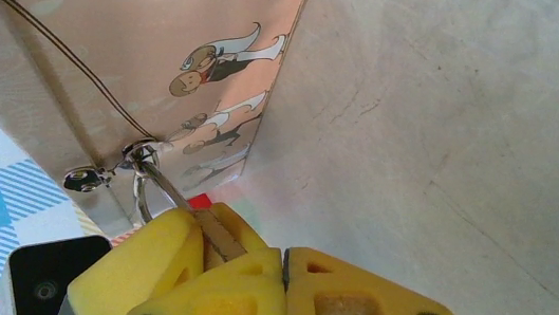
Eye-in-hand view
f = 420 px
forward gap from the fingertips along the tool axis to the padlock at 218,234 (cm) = 1.6
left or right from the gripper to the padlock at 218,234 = left
